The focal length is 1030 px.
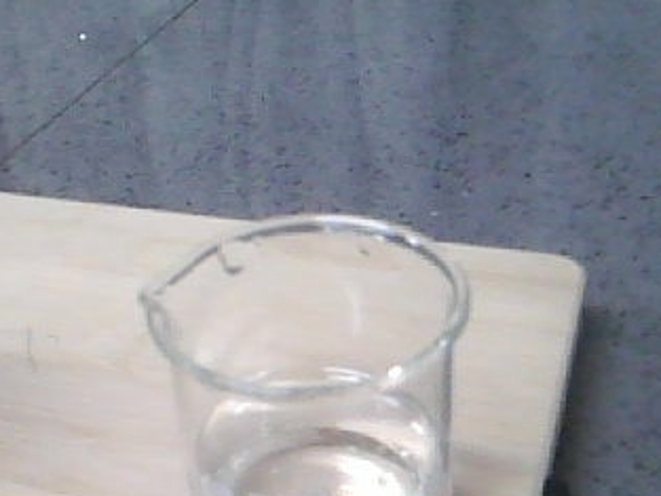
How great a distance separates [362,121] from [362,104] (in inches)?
0.63

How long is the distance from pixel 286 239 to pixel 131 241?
4.58 inches

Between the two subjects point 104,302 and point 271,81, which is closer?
point 104,302

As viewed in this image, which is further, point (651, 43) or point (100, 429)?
point (651, 43)

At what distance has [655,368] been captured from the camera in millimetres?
265

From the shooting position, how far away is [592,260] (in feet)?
1.017

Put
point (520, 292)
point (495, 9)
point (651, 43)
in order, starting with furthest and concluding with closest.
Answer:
point (495, 9), point (651, 43), point (520, 292)

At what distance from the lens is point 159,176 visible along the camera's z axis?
370 millimetres

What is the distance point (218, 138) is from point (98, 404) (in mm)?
183

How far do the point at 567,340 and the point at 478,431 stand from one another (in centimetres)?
3.9

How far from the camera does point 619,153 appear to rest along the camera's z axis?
0.371 m

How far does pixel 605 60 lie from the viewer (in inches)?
17.46

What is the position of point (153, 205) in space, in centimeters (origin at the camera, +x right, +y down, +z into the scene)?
(-6.1, -1.5, 35.2)

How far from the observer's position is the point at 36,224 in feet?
1.003

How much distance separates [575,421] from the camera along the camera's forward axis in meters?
0.249

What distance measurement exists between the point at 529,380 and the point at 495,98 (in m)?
0.202

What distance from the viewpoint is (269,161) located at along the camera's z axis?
0.376 metres

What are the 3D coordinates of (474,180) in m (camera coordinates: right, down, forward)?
(0.048, -0.023, 0.357)

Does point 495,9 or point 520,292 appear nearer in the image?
point 520,292

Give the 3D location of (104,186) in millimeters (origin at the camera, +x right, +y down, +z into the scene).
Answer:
(-81, -22, 366)

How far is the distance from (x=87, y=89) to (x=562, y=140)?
20.2cm

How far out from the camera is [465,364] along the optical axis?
0.787 ft

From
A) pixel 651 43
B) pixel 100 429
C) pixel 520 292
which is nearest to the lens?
pixel 100 429
